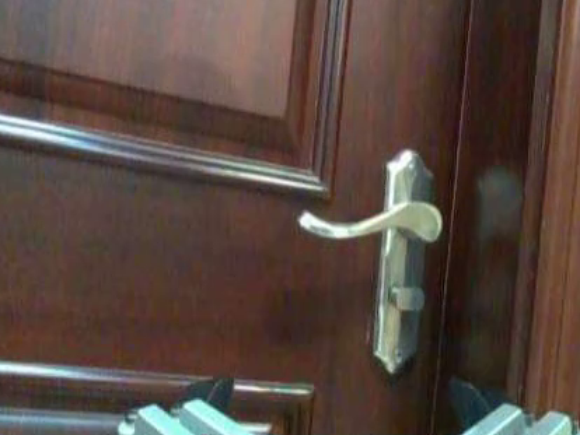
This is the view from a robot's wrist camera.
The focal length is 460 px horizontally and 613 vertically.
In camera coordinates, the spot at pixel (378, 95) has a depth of 16.1 inches.
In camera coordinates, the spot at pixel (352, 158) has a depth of 15.9 inches.
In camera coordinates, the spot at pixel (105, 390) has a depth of 14.6 inches.
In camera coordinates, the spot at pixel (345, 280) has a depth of 15.9 inches.
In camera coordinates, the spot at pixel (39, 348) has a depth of 14.3 inches.
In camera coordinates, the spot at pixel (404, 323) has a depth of 15.8 inches.
